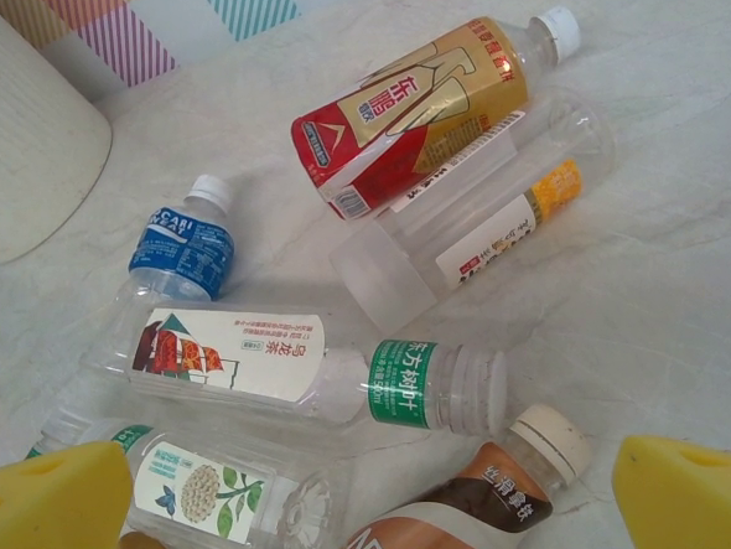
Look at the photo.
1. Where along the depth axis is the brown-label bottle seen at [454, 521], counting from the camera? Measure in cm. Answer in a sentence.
Looking through the camera, the brown-label bottle seen at [454, 521] is about 18.4 centimetres away.
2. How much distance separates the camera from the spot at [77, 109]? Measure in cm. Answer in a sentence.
From the viewpoint of this photo, the spot at [77, 109] is 51.9 centimetres away.
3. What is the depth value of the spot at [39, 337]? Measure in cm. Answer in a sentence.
The photo places the spot at [39, 337] at a depth of 43.8 centimetres.
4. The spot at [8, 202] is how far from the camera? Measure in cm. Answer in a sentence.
Relative to the camera, the spot at [8, 202] sits at a depth of 47.0 centimetres.
